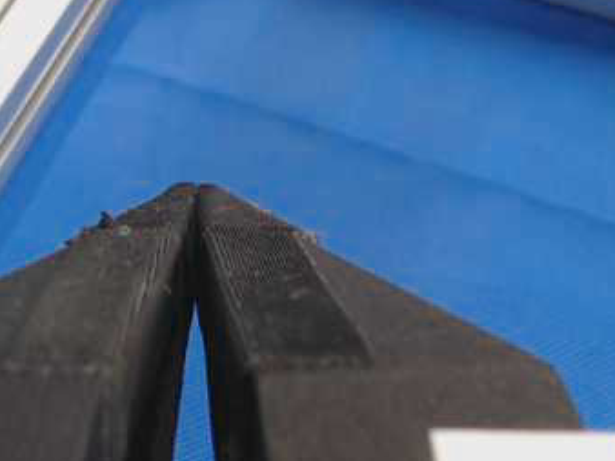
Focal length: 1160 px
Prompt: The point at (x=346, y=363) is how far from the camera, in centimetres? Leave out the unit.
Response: 8

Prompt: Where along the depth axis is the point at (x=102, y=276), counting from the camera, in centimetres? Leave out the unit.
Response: 10

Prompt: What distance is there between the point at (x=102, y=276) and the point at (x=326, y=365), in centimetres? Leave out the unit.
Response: 3

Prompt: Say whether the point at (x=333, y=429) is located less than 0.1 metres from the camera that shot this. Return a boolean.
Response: true

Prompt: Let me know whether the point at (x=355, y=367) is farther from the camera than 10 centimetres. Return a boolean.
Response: false

